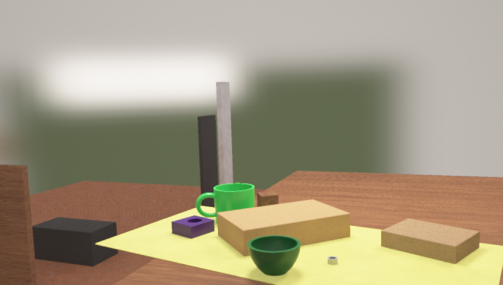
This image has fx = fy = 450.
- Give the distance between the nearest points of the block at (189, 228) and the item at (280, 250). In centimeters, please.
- 18.5 cm
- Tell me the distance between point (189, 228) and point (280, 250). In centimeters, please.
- 21.7 cm
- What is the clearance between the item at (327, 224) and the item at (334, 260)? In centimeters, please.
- 8.5 cm
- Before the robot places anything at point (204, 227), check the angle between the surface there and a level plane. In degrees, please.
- 90 degrees
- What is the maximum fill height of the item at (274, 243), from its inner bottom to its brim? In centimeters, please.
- 3.8 cm
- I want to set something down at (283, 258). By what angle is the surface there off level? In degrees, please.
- 78 degrees
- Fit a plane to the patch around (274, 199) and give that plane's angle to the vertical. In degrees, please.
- 0 degrees
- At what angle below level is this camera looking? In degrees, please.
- 6 degrees
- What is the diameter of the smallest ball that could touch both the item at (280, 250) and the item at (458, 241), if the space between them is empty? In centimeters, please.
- 17.1 cm
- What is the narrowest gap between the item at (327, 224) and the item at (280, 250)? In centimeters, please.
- 3.9 cm
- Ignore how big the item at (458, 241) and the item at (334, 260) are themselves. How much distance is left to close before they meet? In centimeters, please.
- 10.9 cm
